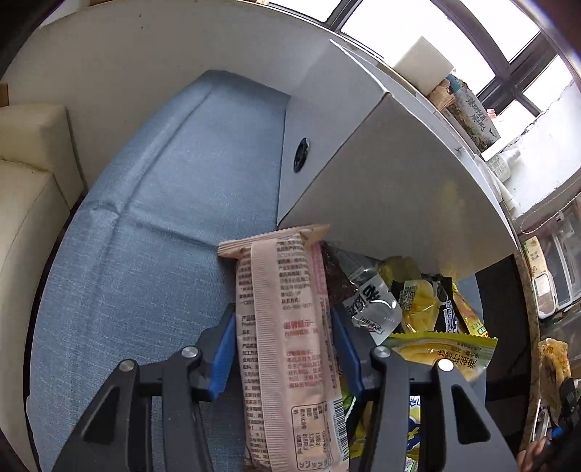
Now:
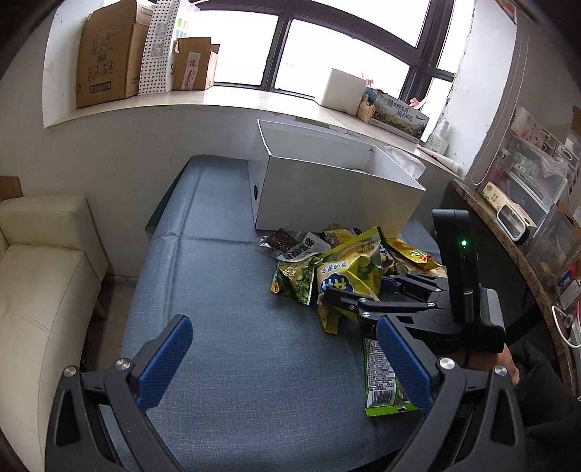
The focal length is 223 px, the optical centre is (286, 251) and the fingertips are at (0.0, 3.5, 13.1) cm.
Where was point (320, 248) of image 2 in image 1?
[386, 311]
